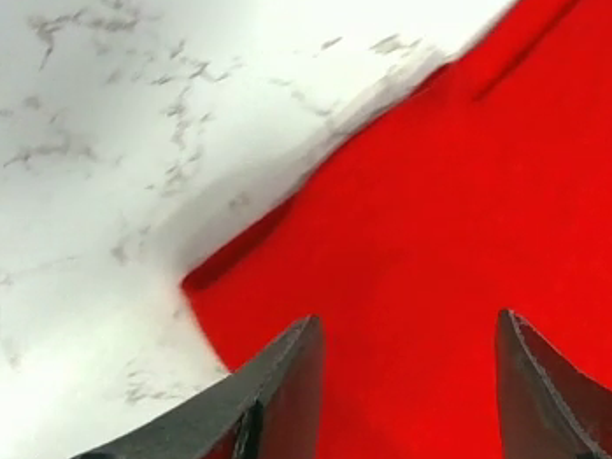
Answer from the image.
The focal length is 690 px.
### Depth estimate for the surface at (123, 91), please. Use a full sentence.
The image puts the surface at (123, 91) at a depth of 179 millimeters.

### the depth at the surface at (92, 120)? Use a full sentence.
The surface at (92, 120) lies at roughly 176 millimeters from the camera.

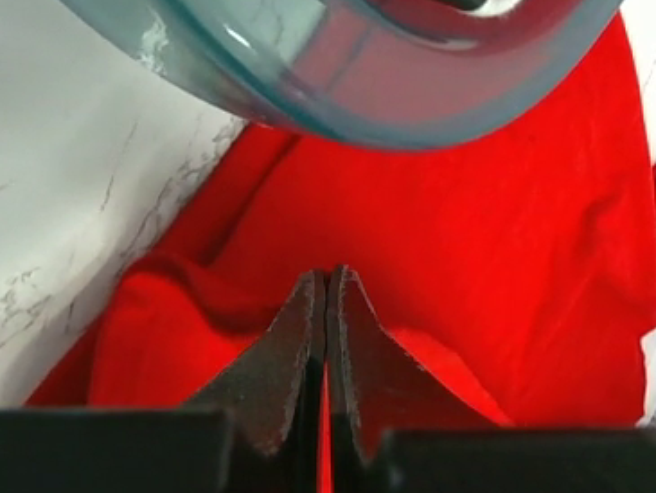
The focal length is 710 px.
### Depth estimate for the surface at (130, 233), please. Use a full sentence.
The image puts the surface at (130, 233) at a depth of 169 millimeters.

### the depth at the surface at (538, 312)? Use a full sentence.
The surface at (538, 312) lies at roughly 410 millimeters from the camera.

